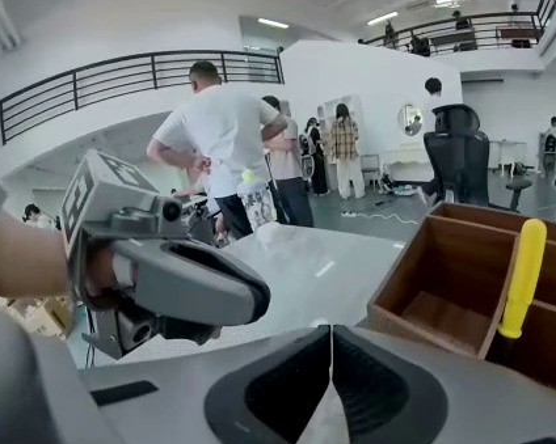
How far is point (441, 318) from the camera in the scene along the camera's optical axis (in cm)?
15.8

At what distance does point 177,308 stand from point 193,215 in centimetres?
130.8

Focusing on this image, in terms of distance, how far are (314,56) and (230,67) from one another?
1.899 m

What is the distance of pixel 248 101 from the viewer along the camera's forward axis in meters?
1.117

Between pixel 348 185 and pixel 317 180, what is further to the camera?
pixel 317 180

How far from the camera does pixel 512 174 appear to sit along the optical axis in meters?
2.195

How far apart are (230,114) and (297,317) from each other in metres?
1.125

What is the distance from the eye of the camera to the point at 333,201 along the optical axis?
11.263 ft

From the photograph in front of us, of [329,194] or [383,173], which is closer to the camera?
[383,173]

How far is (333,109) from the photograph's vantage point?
12.274 feet

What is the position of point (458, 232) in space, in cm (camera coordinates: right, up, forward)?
(17.5, -0.9, 14.1)

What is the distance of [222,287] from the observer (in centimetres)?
11.2

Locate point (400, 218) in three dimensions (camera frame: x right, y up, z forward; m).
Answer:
(1.514, 0.059, 2.131)

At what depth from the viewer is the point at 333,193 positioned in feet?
12.839

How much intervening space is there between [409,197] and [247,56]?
4874 millimetres

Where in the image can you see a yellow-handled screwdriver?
[522,275]

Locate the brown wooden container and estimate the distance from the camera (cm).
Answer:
[433,287], 18.6 cm

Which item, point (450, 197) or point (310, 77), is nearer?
point (450, 197)

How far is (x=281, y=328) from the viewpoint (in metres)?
0.332
